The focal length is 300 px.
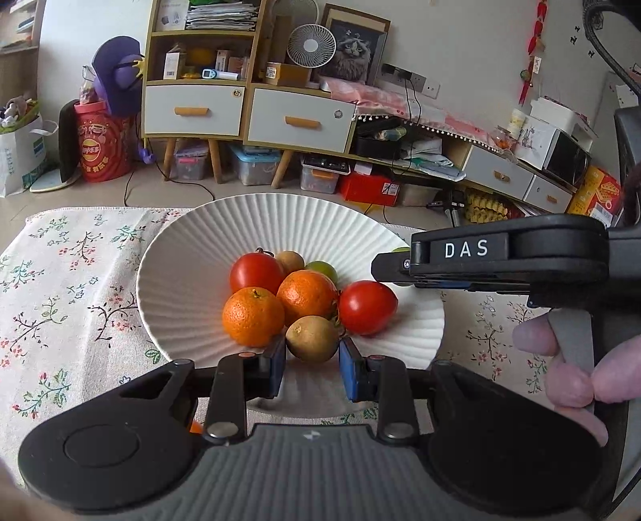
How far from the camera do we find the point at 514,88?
1.08 metres

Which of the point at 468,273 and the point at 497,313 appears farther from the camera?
the point at 497,313

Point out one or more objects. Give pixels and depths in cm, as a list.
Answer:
- oranges (252,317): 15.8 cm
- plate (184,281): 18.8 cm
- brown fruit (313,339): 14.4 cm
- tomatoes (367,307): 17.5 cm

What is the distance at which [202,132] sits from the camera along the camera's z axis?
2.977 ft

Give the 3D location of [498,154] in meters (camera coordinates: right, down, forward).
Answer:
(0.836, -0.537, 1.068)

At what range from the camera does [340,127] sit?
971mm

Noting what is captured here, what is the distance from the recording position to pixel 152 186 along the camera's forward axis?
0.98 metres

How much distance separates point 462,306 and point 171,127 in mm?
1031

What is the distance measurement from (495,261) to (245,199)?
0.22m

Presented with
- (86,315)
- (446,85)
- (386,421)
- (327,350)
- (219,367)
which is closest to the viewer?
(386,421)

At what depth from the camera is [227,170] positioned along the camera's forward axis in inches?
43.62

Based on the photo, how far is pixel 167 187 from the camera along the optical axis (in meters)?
0.99

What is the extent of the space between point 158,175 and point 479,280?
1222 millimetres

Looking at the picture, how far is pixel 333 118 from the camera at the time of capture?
94.6 centimetres

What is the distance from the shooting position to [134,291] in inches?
8.04

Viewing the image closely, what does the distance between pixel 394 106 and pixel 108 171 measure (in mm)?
1141

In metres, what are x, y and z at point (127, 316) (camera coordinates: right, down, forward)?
(-0.130, 0.030, 0.182)

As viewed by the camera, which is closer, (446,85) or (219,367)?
(219,367)
